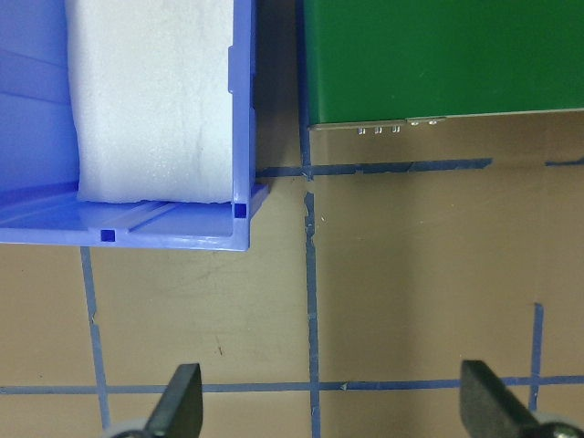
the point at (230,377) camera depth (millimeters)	472
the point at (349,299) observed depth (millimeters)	451
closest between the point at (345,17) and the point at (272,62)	point at (345,17)
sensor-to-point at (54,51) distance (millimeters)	371
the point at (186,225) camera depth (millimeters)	329
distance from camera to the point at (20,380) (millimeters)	481
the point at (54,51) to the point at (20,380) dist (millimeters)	365
